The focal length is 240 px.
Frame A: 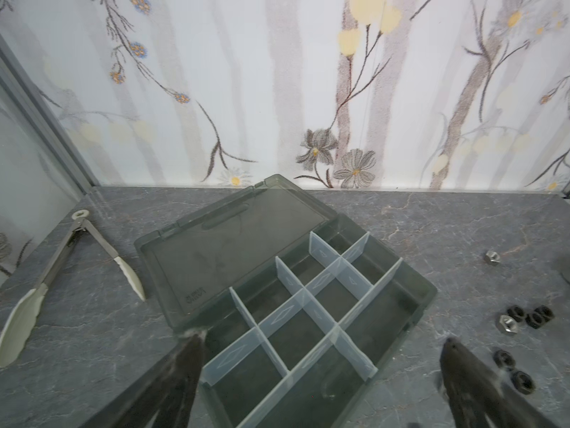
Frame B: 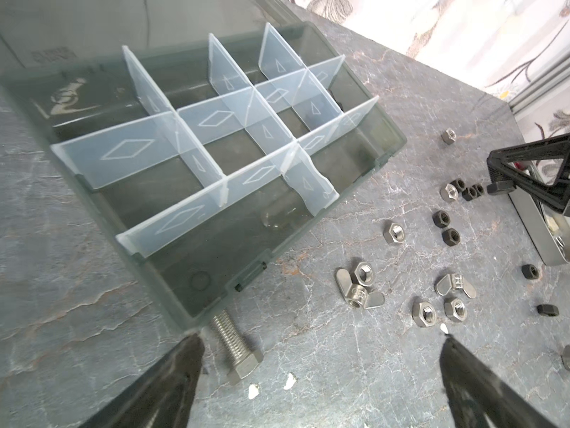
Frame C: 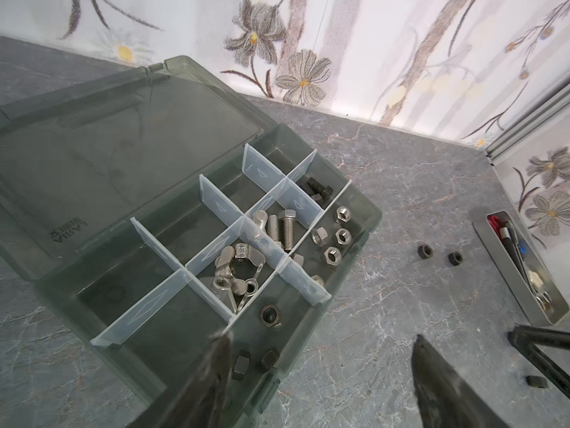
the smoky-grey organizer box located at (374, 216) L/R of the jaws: Right
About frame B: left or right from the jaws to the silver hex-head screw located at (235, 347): Left
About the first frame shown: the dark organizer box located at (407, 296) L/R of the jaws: Right
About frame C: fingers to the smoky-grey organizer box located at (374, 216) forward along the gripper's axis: 9 inches
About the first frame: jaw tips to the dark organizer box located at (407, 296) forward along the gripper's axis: 9 inches
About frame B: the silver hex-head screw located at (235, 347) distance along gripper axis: 2 inches
